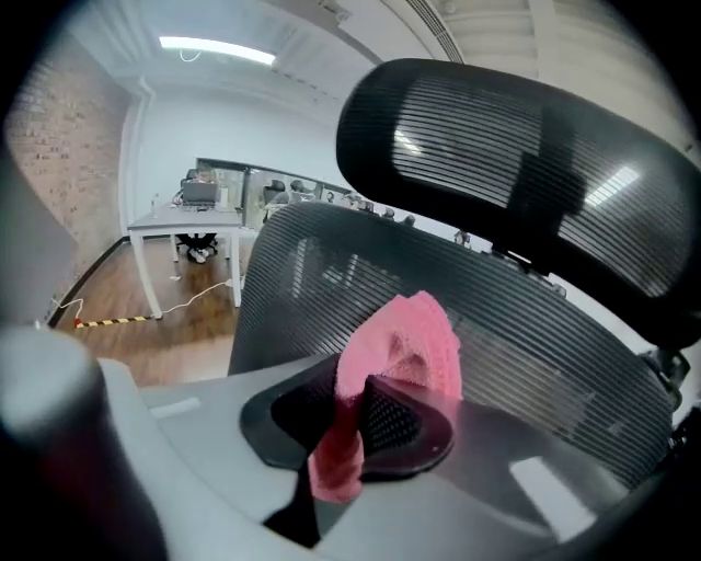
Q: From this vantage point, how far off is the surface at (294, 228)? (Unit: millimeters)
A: 162 millimeters, roughly.
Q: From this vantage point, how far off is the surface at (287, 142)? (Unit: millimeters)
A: 2509 millimeters, roughly.
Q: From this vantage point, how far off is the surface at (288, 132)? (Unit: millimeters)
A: 2396 millimeters, roughly.
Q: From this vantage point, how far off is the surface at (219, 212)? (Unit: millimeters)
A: 1161 millimeters, roughly.
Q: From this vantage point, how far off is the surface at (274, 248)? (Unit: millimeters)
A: 170 millimeters, roughly.
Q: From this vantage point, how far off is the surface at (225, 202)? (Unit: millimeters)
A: 1413 millimeters, roughly.
